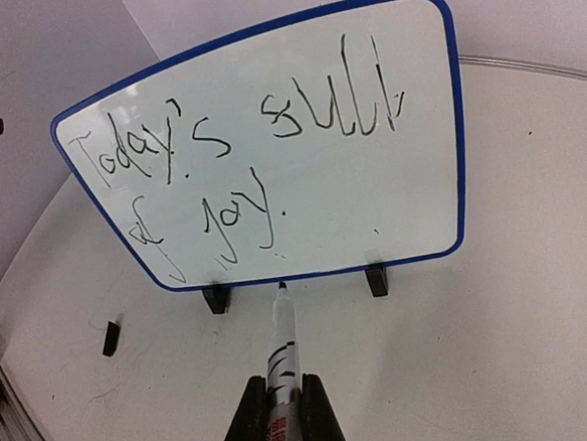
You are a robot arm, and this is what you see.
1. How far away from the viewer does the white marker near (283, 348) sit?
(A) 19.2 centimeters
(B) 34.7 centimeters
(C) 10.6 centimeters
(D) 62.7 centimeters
C
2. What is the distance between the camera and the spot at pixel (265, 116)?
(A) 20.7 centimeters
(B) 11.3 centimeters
A
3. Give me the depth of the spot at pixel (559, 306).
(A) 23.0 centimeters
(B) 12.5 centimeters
A
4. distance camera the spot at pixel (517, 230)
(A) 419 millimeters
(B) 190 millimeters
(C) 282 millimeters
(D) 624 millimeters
C
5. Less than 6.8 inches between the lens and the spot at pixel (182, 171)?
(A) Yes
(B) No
B
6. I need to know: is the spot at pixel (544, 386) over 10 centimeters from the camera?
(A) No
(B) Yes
B
